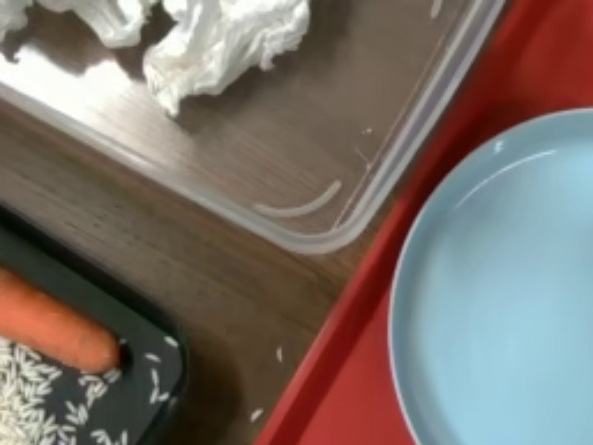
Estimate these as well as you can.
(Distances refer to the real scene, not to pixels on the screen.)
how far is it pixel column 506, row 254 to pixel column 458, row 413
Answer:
70 millimeters
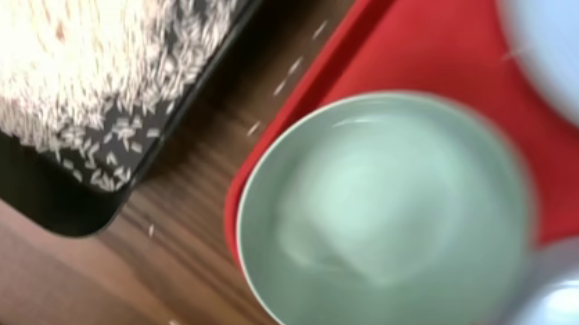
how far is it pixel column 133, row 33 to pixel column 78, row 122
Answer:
54 millimeters
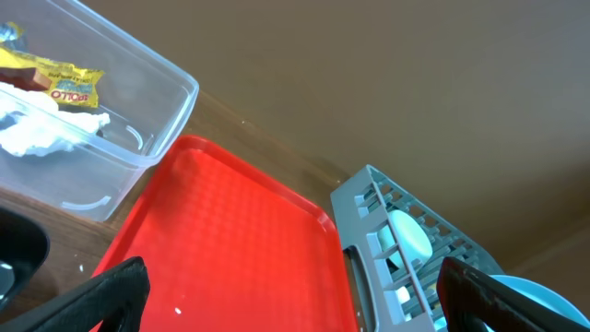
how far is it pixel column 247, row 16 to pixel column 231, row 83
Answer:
124 millimeters
